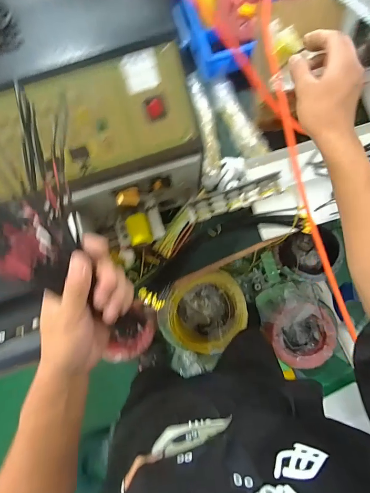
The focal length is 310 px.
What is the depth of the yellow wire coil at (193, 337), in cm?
130.8
